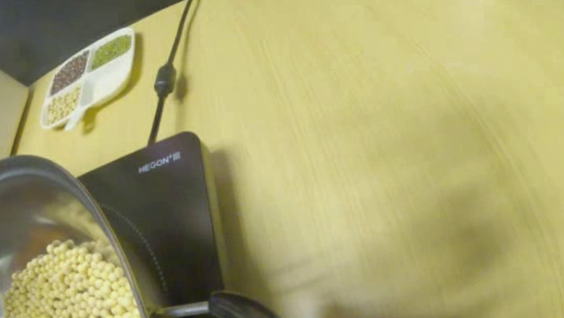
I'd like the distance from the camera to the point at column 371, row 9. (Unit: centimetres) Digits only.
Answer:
32.6
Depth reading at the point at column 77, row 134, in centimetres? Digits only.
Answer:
33.7
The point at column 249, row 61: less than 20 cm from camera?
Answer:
no
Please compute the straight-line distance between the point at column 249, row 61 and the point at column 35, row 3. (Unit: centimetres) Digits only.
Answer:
36.8
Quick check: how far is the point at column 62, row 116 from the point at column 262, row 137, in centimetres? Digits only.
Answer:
26.5
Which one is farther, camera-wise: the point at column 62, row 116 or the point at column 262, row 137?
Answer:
point at column 62, row 116
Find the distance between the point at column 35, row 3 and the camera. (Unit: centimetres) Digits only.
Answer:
34.7
